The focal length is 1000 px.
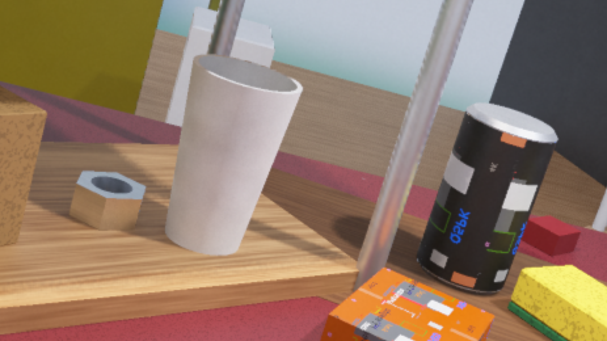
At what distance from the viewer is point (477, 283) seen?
0.688m

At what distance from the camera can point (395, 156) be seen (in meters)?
0.615

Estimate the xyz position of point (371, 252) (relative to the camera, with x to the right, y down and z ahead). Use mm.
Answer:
(43, 51, 631)

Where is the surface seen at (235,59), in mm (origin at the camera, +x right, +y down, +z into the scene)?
(-41, -68, 611)

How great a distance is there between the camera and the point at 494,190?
667 mm

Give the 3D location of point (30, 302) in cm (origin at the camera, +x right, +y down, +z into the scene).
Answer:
(-13.0, 6.3, 48.8)

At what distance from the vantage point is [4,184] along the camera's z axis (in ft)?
1.693

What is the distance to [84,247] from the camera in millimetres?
560

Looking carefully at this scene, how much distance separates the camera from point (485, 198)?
26.37 inches

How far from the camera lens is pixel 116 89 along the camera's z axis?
285.4cm

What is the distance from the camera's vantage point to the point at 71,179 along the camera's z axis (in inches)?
25.46

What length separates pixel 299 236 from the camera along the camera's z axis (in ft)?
2.179
